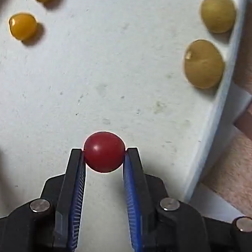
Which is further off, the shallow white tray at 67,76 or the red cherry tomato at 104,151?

The shallow white tray.

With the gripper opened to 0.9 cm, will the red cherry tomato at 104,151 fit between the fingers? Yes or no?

No.

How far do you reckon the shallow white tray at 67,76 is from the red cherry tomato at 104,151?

7.8 cm.

